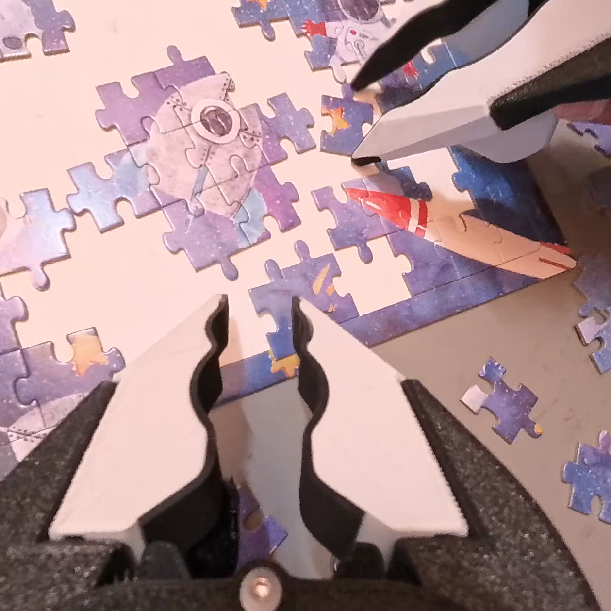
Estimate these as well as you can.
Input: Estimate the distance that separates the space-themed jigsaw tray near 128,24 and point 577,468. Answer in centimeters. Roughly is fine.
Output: The direct distance between the space-themed jigsaw tray near 128,24 and point 577,468 works out to 29 centimeters.
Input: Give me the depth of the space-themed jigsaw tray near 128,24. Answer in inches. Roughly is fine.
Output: The space-themed jigsaw tray near 128,24 has a depth from the camera of 7 inches.
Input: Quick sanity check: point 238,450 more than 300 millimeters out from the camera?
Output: No
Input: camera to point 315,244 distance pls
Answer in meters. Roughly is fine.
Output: Seen from the camera, point 315,244 lies at a depth of 0.18 meters.
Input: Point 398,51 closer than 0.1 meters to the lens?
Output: No
